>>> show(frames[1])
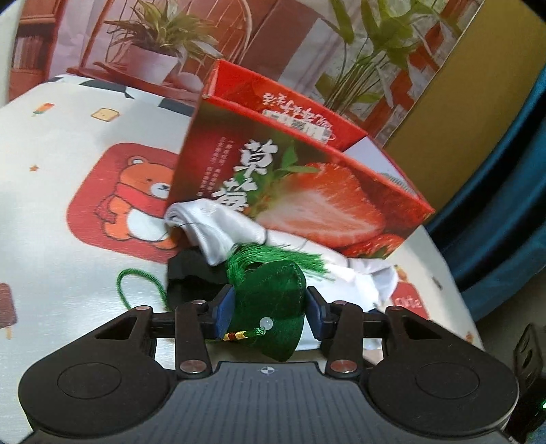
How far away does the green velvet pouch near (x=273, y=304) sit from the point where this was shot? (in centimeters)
Its depth is about 14 centimetres.
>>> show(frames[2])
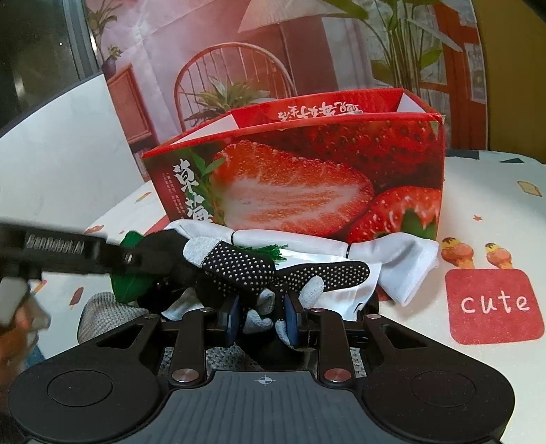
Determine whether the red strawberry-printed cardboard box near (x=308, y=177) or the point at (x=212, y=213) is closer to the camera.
The red strawberry-printed cardboard box near (x=308, y=177) is closer to the camera.
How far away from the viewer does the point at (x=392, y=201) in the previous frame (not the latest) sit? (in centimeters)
Maybe 26 centimetres.
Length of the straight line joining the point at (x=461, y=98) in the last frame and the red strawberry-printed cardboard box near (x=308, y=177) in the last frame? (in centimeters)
roughly 55 centimetres
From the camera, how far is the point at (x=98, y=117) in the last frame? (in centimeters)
95 centimetres from the camera.
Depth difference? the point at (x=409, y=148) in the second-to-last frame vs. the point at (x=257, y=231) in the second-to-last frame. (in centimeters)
Something like 45 centimetres.
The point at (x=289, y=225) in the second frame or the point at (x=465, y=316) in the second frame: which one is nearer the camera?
Pretty sure it's the point at (x=465, y=316) in the second frame.
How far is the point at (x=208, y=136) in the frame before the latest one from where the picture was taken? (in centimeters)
That's 19 centimetres.
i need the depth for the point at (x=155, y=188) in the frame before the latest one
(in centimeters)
Approximately 26 centimetres.
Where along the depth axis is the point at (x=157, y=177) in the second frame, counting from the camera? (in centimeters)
It's roughly 28 centimetres from the lens.
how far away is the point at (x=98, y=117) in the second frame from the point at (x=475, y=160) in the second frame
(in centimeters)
~139 centimetres
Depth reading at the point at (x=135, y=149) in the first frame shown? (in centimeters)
Close to 29 centimetres.
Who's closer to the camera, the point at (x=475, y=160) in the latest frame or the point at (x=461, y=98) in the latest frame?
Should be the point at (x=475, y=160) in the latest frame.
